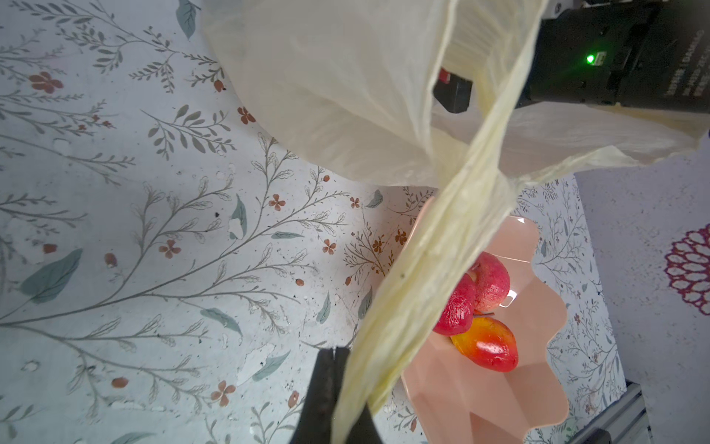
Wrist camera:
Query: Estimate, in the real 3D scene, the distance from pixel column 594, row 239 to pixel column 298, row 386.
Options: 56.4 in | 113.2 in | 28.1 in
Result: 28.1 in
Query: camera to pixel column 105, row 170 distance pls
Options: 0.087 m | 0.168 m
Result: 0.168 m
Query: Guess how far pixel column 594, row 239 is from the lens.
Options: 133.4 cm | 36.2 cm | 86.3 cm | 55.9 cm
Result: 55.9 cm
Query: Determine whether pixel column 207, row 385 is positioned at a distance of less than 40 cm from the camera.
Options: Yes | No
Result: Yes
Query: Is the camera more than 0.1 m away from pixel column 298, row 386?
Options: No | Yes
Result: Yes
